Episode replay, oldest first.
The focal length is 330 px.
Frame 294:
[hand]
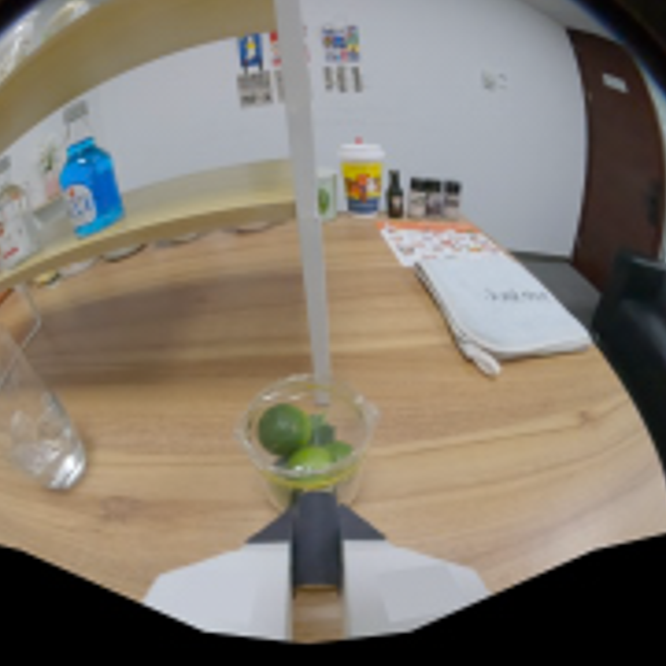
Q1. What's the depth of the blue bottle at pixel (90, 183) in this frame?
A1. 5.5in, roughly.

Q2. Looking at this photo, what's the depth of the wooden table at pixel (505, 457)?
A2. It's about 8.0in away.

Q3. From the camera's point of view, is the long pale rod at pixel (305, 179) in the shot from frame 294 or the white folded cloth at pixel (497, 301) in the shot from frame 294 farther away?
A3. Farther: the white folded cloth

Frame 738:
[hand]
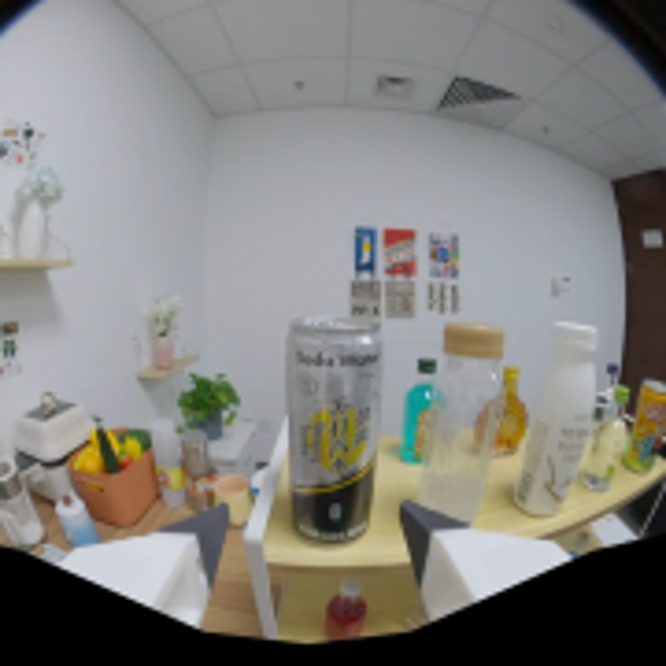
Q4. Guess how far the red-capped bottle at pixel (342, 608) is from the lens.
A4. Roughly 8.1in.

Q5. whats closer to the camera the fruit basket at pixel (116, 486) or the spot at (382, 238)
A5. Pretty sure it's the fruit basket at pixel (116, 486).

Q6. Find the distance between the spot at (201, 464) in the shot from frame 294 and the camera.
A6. Its depth is about 8.1in.

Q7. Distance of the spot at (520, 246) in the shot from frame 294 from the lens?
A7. About 85.7in.

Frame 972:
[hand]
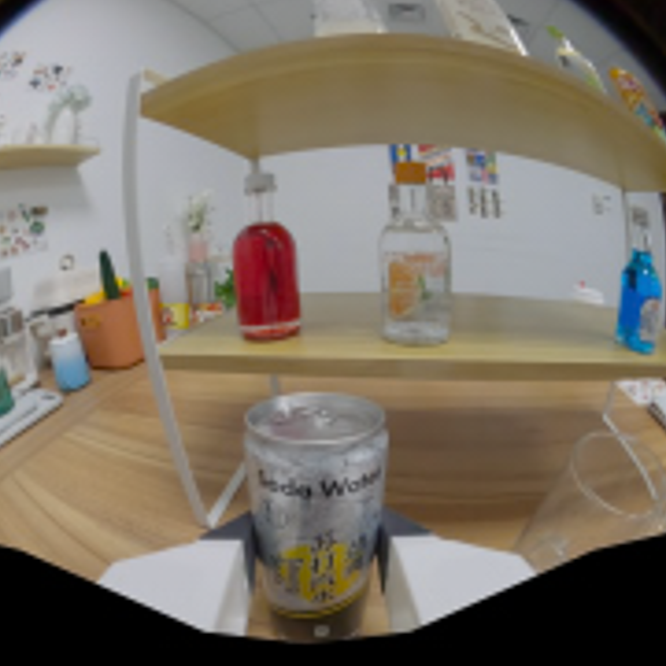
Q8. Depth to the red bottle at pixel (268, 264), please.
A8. Maybe 6.8in.

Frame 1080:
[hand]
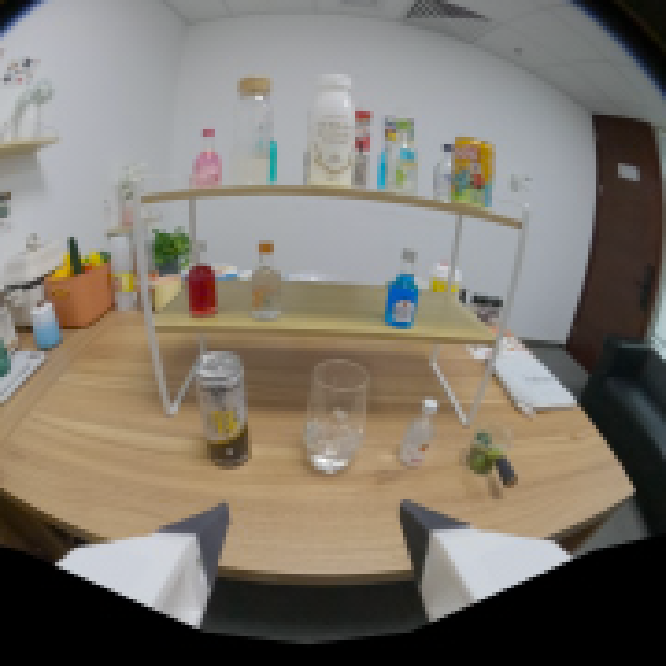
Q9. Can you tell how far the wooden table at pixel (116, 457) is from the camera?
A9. I'd estimate 13.7in.

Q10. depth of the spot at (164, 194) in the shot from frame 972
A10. Its depth is about 46.0in.

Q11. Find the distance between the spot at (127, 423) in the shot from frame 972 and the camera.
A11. The camera is 14.7in from the spot at (127, 423) in the shot from frame 972.

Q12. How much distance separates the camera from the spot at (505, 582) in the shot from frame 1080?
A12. Roughly 2.0in.

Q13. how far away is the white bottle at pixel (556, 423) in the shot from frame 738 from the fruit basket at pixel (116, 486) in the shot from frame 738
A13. Close to 27.7in.

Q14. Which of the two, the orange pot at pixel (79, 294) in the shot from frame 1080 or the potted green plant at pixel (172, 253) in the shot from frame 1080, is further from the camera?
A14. It's the potted green plant.

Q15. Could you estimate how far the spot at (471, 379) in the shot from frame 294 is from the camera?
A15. The camera is 10.5in from the spot at (471, 379) in the shot from frame 294.

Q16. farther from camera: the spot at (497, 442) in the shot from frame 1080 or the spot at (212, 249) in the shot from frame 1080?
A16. The spot at (212, 249) in the shot from frame 1080 is farther.

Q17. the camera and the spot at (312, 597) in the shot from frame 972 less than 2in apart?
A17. No

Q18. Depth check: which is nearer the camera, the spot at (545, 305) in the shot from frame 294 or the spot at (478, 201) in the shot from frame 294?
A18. Looks like the spot at (545, 305) in the shot from frame 294.

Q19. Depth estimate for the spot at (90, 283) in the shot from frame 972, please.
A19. Around 24.5in.

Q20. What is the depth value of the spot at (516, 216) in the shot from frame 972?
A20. The depth is 66.6in.

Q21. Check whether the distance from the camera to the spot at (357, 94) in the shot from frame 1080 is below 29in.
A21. No

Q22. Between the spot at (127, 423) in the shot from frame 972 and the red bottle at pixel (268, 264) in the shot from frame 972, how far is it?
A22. I get 14.2in.

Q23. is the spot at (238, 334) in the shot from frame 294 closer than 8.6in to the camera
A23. No

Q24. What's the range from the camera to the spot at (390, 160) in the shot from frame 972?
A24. 68.7in or so.

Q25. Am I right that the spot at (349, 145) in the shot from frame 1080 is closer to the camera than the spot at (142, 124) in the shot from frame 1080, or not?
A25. Yes

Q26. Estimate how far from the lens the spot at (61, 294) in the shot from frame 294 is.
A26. Its depth is about 18.1in.

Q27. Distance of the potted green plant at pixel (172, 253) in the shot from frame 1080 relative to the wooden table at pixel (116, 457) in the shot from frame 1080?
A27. That's roughly 50.2in.

